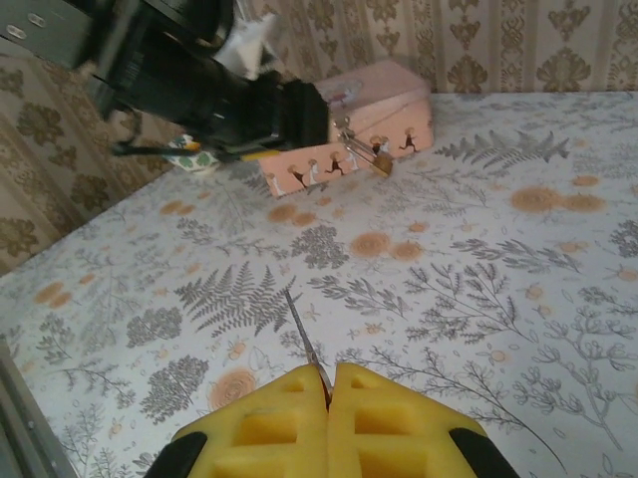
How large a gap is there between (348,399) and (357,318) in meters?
0.267

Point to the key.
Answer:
[304, 339]

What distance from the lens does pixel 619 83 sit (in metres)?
0.519

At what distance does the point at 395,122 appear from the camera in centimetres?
50.6

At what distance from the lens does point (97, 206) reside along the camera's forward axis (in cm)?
74.5

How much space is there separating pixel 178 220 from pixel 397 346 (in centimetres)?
39.7

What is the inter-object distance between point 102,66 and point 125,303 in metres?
0.290

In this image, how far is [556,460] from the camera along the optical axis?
0.215 m

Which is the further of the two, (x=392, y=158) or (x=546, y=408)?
(x=392, y=158)

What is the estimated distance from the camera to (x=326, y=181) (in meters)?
0.540

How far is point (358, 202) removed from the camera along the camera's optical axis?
47.7 cm

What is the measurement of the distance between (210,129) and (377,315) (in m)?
0.205

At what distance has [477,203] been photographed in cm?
41.3

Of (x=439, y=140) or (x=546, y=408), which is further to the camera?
(x=439, y=140)

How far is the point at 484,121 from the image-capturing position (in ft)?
1.813

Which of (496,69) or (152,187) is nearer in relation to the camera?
(496,69)

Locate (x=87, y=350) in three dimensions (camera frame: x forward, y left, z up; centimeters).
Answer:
(40.1, 24.4, -11.6)

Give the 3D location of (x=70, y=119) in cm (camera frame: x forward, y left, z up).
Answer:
(68.0, 44.5, 21.0)
